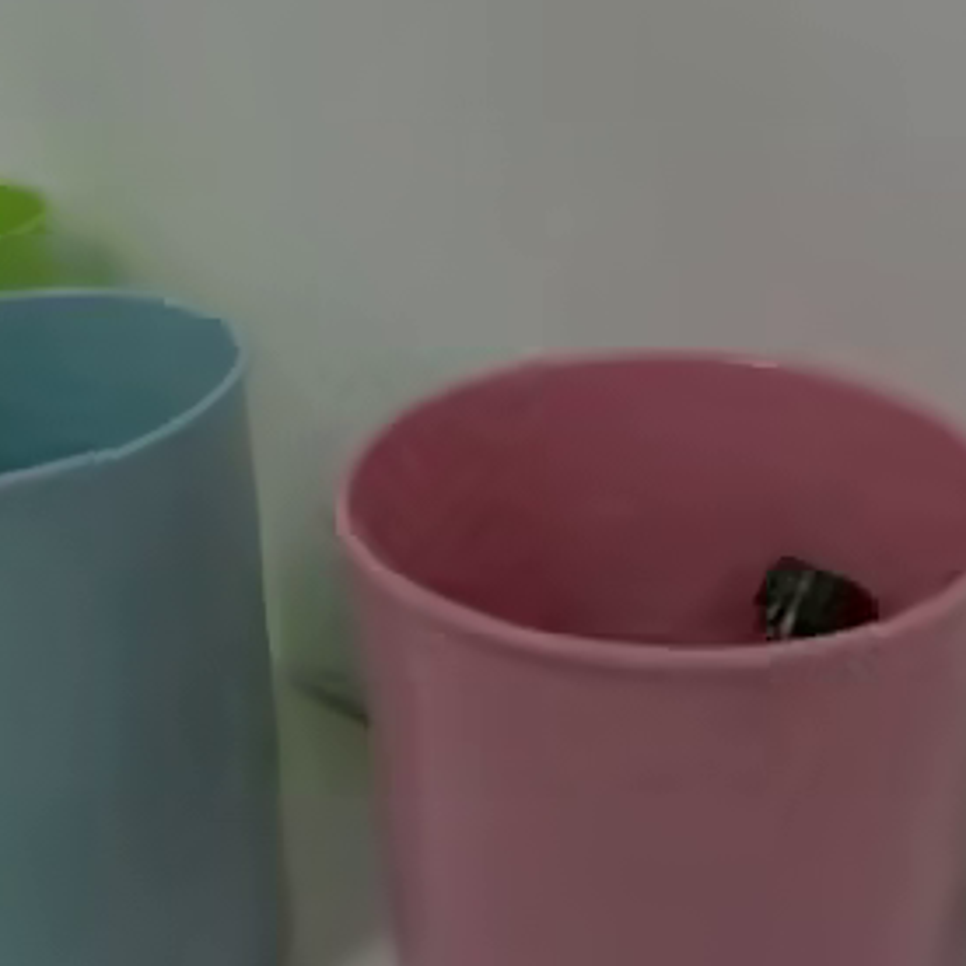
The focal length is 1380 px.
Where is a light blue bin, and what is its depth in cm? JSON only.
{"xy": [64, 537], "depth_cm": 36.2}
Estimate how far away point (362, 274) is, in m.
0.529
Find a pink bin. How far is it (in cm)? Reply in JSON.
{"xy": [670, 957], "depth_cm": 30.0}
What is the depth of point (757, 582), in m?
0.415
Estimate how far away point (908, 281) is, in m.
0.378
